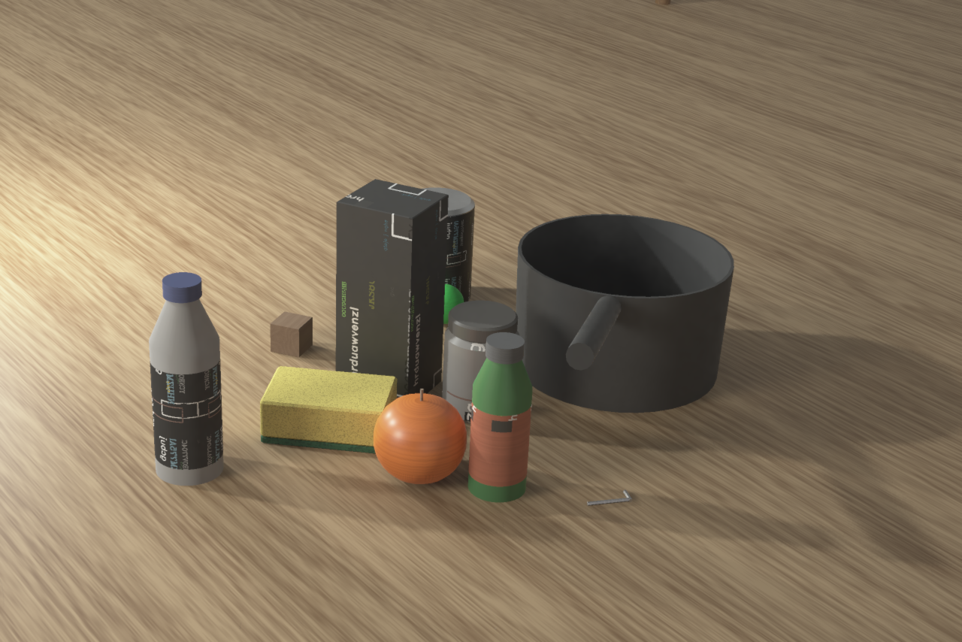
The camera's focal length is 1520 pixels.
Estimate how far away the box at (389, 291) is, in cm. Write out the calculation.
Physical size ≈ 17.0 cm
Edges: (386, 375), (393, 182)
Size in the image = sqrt((393 - 386)^2 + (375 - 182)^2) = 193 px
Distance = focal length * physical size / size in the image = 1520 * 17.0 / 193 = 133.9 cm
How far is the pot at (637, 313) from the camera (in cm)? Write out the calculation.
Physical size ≈ 19.0 cm
Edges: (516, 308), (725, 318)
Size in the image = sqrt((725 - 516)^2 + (318 - 308)^2) = 209 px
Distance = focal length * physical size / size in the image = 1520 * 19.0 / 209 = 138.2 cm
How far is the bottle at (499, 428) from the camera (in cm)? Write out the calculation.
Physical size ≈ 13.9 cm
Edges: (496, 501), (505, 332)
Size in the image = sqrt((505 - 496)^2 + (501 - 332)^2) = 169 px
Distance = focal length * physical size / size in the image = 1520 * 13.9 / 169 = 125.0 cm
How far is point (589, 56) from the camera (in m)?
2.45
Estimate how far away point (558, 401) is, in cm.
138.2
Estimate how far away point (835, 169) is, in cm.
200.3
